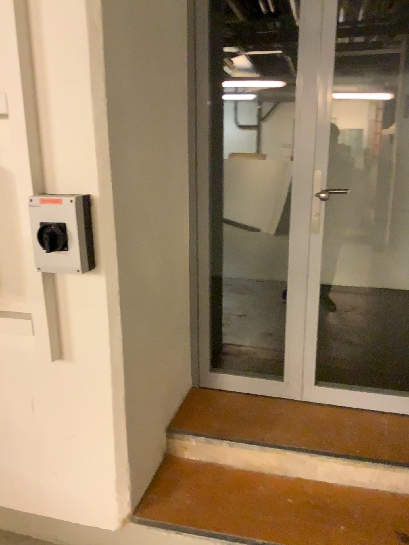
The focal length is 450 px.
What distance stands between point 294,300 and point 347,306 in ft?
6.02

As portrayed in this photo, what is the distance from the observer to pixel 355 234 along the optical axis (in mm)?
4145

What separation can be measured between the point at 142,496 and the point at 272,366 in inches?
43.8

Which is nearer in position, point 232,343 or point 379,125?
point 232,343

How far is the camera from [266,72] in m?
3.96

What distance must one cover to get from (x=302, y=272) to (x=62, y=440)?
4.12ft

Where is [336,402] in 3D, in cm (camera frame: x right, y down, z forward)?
(66, 67, 223)

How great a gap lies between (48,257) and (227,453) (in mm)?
1203

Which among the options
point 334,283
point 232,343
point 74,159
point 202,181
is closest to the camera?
point 74,159

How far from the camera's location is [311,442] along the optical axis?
1.97 m

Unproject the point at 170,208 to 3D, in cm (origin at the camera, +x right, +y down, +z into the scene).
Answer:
(-15, -26, 199)

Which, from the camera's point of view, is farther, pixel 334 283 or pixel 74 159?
pixel 334 283

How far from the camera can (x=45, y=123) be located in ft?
4.59

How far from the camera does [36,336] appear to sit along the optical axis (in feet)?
5.25

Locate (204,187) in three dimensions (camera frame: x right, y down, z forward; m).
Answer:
(0.00, -0.39, 2.25)

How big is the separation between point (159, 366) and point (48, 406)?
486mm

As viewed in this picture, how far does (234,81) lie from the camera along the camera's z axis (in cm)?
405

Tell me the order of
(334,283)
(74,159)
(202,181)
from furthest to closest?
(334,283) > (202,181) > (74,159)

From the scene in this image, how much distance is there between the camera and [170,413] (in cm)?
216

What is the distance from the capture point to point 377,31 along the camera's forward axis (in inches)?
146

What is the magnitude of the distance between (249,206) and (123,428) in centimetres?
296

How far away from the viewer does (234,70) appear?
13.2 ft
